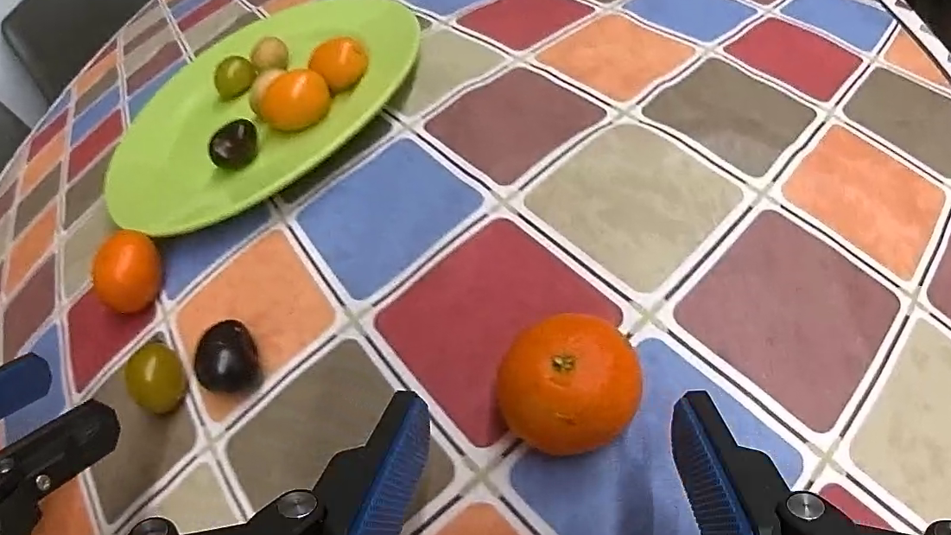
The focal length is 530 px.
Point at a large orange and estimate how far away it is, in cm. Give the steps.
Location: (568, 385)
Endpoints: (526, 440), (613, 326)
Size in the image = √((613 − 526)² + (440 − 326)²) = 143 px
Real size ≈ 4.0 cm
Depth = focal length × real size ÷ size in the image = 530 × 4.0 ÷ 143 = 14.8 cm
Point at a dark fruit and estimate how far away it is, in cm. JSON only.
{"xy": [228, 358], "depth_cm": 16.2}
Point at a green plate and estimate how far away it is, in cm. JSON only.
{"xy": [165, 187], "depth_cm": 24.7}
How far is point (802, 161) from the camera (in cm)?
21.8
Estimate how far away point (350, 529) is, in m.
0.072
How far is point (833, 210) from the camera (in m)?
0.200
